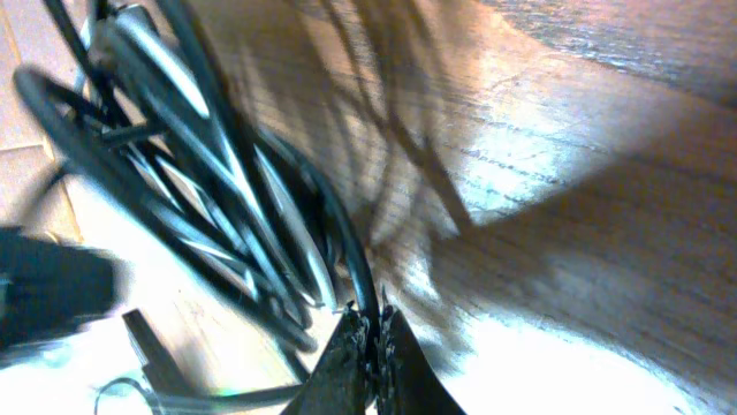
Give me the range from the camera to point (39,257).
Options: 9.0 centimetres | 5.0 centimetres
9.0 centimetres
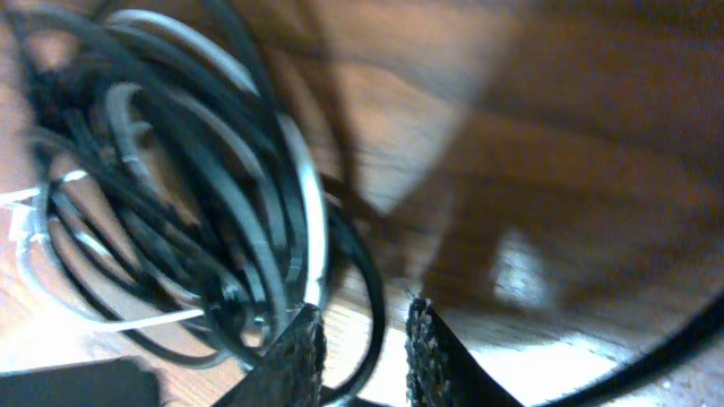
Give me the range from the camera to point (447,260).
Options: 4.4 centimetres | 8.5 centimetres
8.5 centimetres
